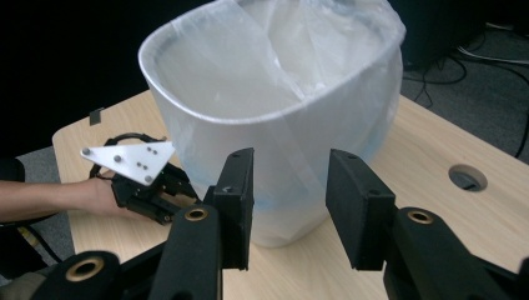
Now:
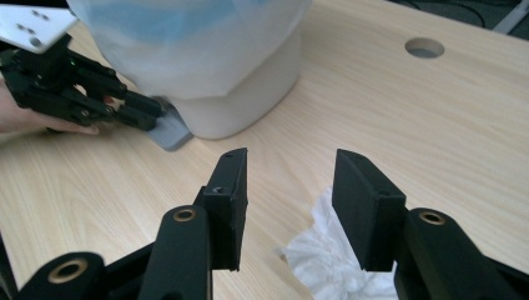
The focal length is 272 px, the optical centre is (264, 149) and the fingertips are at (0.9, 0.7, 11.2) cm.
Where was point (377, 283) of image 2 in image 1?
out of view
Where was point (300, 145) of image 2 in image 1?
[341, 268]
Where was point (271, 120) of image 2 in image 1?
[318, 236]
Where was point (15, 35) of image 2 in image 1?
[135, 172]
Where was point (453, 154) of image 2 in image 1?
out of view
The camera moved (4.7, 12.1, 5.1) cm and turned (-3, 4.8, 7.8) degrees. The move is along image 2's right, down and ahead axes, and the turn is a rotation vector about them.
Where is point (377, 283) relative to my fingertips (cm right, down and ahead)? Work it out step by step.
Match in image 1: out of view, so can't triangulate
Estimated depth ≈ 19.4 cm
Right of the camera = (x − centre x) × depth / focal length = (377 − 264) × 19.4 / 272 = 8.1 cm
Down from the camera = (y − centre y) × depth / focal length = (283 − 149) × 19.4 / 272 = 9.6 cm
From the fingertips = (right, down, depth) − fingertips = (8.1, 9.6, 19.4) − (0.9, 0.7, 11.2) = (7.2, 8.9, 8.2) cm
Between the fingers? no
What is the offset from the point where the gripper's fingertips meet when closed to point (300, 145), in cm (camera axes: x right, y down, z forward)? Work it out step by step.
Match in image 1: (341, 268)
Lens distortion: small
Without the rotation = (341, 268) rotated by (3, -4.8, -7.8) degrees = (329, 240)
Parallax in y = 240 − 145 = 95 px
Pixels from centre = 240 − 149 = 91 px
Depth = (focal length × move down − pixels from centre × move ahead) / parallax = (272 × 12.1 − 91 × 5.1) / 95 = (3291.2 − 464.1) / 95 = 2827.1 / 95 = 29.8 cm
Right of the camera = (x − centre x) × depth / focal length = (300 − 264) × 29.8 / 272 = 3.9 cm
Down from the camera = (y − centre y) × depth / focal length = (145 − 149) × 29.8 / 272 = -0.4 cm
From the fingertips = (right, down, depth) − fingertips = (3.9, -0.4, 29.8) − (0.9, 0.7, 11.2) = (3.0, -1.1, 18.6) cm
Between the fingers? no
